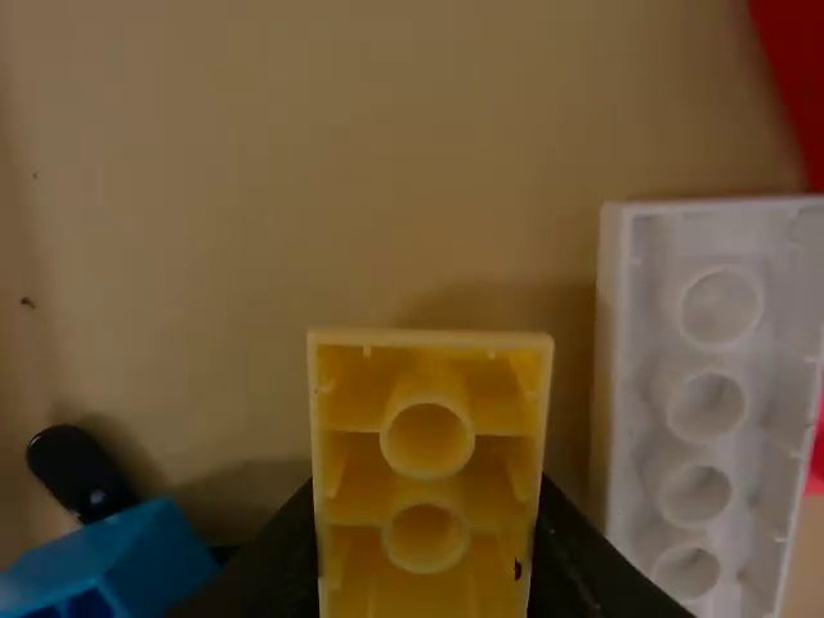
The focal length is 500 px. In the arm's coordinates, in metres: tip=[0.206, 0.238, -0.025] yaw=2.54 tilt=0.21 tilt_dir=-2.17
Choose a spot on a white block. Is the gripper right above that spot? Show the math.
White block: at (702, 417)
Where the gripper would land: (425, 496)
Gap right in the image: about 0.048 m
Gap up in the image: about 0.018 m
Image right, in the arm's axes = (cos(yaw), sin(yaw)) = (cos(2.54), sin(2.54)) = (-0.824, 0.566)
Image up, in the arm's axes = (-sin(yaw), cos(yaw)) = (-0.566, -0.824)
Move = gap right * image right + gap up * image up = 0.048 * (-0.824, 0.566) + 0.018 * (-0.566, -0.824) = (-0.050, 0.012) m
Target = tip + move = (0.206, 0.238) + (-0.050, 0.012) = (0.156, 0.250) m
Distance to move = sqrt((-0.050)^2 + 0.012^2) = 0.051 m
Lined up (within 0.02 m)? 0.051 >= 0.02, so no
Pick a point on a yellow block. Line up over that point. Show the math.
Yellow block: at (428, 480)
Where the gripper would land: (425, 496)
Gap right in the image: about 0.001 m
Gap up in the image: about 0.015 m
Image right, in the arm's axes = (cos(yaw), sin(yaw)) = (cos(2.54), sin(2.54)) = (-0.824, 0.566)
Image up, in the arm's axes = (-sin(yaw), cos(yaw)) = (-0.566, -0.824)
Move = gap right * image right + gap up * image up = 0.001 * (-0.824, 0.566) + 0.015 * (-0.566, -0.824) = (-0.009, -0.012) m
Target = tip + move = (0.206, 0.238) + (-0.009, -0.012) = (0.197, 0.226) m
Distance to move = sqrt((-0.009)^2 + (-0.012)^2) = 0.015 m
Already lined up (within 0.02 m)? 0.015 < 0.02, so yes
